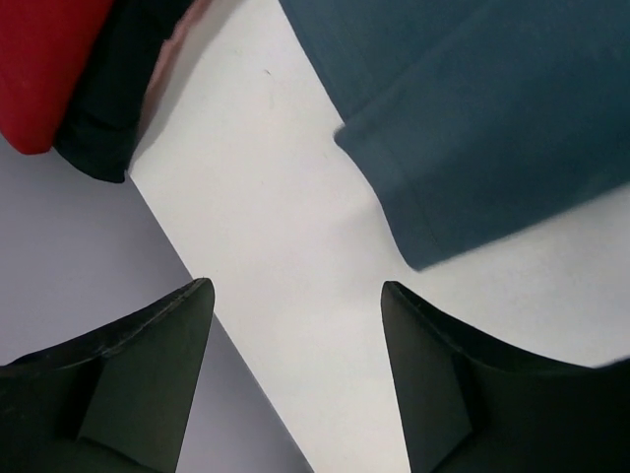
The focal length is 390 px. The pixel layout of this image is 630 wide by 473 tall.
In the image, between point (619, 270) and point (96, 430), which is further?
point (619, 270)

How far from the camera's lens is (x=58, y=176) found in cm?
38.4

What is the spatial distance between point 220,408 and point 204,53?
1.106 feet

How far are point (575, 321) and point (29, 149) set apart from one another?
39.6cm

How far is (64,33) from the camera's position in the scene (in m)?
0.210

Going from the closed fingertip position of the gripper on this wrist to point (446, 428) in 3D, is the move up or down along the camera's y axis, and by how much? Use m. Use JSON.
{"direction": "down", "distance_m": 0.023}

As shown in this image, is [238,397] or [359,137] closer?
[359,137]

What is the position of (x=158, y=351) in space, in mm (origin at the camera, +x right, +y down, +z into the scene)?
(-39, 28, 98)

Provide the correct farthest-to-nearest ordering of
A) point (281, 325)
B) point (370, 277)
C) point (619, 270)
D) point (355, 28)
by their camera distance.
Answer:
point (281, 325)
point (370, 277)
point (355, 28)
point (619, 270)

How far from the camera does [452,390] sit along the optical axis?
3.13 inches

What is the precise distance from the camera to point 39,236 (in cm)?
35.6

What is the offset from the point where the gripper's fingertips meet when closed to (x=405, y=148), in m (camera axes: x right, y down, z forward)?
(0.056, -0.068, 0.059)

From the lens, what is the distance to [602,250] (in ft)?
0.571

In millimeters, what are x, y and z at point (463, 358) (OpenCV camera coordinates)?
(30, 23, 75)

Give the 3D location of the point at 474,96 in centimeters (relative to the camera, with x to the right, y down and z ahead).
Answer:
(7.7, -6.9, 17.9)

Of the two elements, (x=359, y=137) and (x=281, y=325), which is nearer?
(x=359, y=137)

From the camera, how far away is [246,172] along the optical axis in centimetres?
27.9

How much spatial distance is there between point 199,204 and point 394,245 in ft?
0.565

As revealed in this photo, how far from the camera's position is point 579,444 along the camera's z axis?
0.048 meters

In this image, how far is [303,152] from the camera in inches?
9.65

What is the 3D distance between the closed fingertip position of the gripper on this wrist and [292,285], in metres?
0.148

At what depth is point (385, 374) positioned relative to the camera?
0.911 feet

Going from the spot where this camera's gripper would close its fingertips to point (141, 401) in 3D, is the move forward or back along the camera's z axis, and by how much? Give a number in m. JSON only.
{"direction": "back", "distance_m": 0.061}

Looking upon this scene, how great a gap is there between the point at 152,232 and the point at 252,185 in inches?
6.53

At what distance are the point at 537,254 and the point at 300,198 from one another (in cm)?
14.4

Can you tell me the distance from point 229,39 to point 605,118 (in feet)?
0.685

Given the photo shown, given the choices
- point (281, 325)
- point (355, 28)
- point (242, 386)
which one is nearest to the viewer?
point (355, 28)
